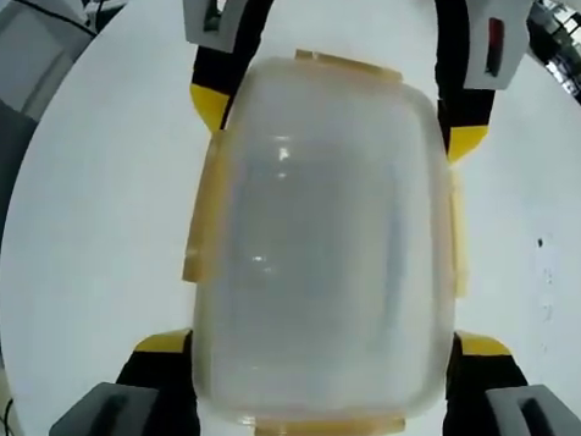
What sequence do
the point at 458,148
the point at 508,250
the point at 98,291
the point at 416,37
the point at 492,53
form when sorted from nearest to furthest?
the point at 492,53 → the point at 458,148 → the point at 98,291 → the point at 508,250 → the point at 416,37

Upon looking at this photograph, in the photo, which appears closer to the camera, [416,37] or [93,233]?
[93,233]

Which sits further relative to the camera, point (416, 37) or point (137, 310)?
point (416, 37)

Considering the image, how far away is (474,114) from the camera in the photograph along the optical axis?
8.5 cm

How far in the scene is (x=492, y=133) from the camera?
0.709ft

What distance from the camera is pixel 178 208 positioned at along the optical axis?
165 mm

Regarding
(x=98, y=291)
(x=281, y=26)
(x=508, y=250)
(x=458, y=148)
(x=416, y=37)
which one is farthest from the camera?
(x=416, y=37)

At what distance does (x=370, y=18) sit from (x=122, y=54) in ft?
1.002

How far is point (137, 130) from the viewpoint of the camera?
0.179m

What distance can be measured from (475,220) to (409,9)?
352mm

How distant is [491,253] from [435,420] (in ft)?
0.504

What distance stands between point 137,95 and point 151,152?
7.2 cm

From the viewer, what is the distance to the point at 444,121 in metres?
0.098

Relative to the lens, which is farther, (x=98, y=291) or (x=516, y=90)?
(x=516, y=90)

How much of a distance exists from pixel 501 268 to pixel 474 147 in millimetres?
147

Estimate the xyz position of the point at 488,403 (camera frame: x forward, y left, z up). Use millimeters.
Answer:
(41, -53, -52)

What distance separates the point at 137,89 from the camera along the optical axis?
190 mm

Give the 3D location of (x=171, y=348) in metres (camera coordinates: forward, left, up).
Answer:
(0.080, 0.045, -0.048)

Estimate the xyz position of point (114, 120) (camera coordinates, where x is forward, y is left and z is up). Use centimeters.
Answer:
(18.0, 16.0, 8.6)

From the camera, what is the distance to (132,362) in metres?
0.068

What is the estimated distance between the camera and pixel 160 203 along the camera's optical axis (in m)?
0.165

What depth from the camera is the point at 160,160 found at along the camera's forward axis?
0.173 meters

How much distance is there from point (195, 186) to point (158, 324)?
0.097m
